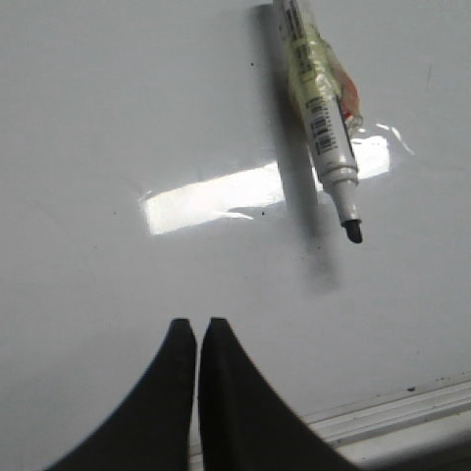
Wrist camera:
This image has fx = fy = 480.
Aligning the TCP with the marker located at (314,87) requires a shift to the right.
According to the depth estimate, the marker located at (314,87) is 0.199 m from the camera.
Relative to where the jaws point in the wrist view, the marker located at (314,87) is 0.051 m up.
